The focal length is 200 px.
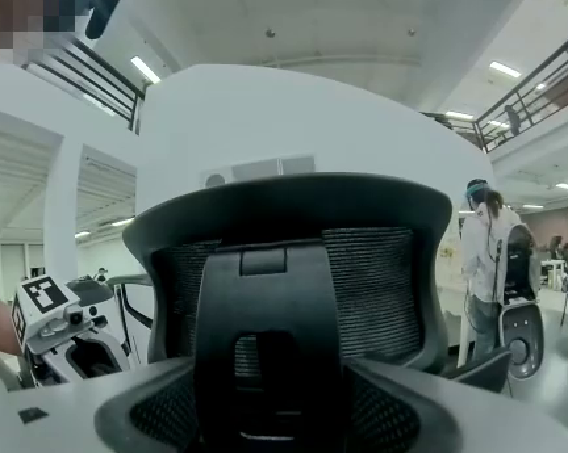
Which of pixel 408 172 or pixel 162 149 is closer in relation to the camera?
pixel 408 172

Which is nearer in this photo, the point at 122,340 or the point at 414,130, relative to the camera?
the point at 122,340

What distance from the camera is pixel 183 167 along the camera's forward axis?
6.250ft

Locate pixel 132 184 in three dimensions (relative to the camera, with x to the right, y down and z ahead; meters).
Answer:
(-2.659, -0.848, 3.014)

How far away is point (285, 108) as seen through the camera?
1.812 metres

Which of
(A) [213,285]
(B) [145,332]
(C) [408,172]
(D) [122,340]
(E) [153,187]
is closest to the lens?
(A) [213,285]

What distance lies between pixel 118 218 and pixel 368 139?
508.2cm

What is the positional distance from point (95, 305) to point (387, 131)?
8.531 ft

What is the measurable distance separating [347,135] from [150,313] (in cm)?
224.2

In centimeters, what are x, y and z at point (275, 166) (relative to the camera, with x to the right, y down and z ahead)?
(-6.8, -50.7, 166.3)

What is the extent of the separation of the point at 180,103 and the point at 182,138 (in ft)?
1.772

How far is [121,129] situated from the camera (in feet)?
6.189

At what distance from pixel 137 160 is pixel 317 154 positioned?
2.143 meters

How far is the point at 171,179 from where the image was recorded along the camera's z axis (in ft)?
6.337

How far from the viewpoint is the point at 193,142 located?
1.912 metres

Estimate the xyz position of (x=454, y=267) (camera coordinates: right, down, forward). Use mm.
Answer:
(1536, 300, 1461)

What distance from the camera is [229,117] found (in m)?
1.868

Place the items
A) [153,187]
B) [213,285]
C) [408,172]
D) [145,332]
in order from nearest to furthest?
[213,285], [145,332], [408,172], [153,187]

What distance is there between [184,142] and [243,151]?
0.725 metres

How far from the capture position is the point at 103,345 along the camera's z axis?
172mm

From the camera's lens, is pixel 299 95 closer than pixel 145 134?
Yes

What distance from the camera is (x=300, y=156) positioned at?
1632 millimetres

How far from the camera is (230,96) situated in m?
1.914
